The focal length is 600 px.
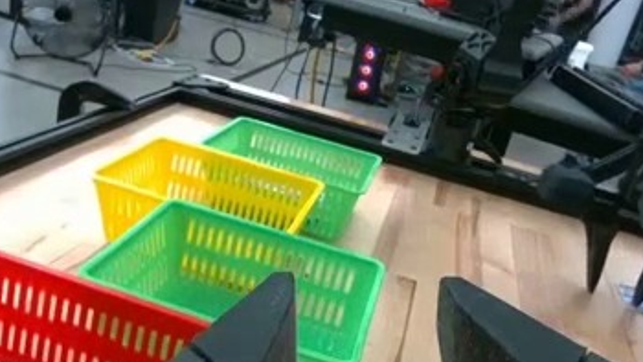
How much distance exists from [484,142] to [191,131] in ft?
1.22

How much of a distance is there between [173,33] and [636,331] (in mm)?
3649

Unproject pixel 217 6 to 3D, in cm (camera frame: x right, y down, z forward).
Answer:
(-71.2, -119.5, 410.5)

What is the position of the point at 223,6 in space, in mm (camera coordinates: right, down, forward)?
(-674, -1194, 4101)

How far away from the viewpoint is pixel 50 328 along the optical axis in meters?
0.31

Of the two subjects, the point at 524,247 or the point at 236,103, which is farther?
the point at 236,103

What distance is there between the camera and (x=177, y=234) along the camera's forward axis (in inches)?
16.41

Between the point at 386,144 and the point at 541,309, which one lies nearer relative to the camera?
the point at 541,309

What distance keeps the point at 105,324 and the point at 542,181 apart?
0.38 metres

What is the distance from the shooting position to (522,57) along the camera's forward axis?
67.2cm

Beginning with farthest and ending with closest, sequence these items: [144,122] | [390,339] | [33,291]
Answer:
[144,122] > [390,339] > [33,291]

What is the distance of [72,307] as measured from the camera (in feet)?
1.01

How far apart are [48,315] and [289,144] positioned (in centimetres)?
34.5

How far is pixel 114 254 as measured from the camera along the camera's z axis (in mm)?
355

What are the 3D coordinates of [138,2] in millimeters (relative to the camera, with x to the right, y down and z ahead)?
(-1075, -1046, 3512)

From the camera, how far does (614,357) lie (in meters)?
0.46

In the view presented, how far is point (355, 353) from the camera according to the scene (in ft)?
1.03

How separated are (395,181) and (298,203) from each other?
233 millimetres

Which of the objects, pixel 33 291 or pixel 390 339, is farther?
pixel 390 339

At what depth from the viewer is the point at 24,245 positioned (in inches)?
17.07

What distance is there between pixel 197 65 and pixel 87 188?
9.994 ft

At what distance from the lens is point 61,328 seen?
1.019 ft

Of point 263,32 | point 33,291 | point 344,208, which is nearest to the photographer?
point 33,291
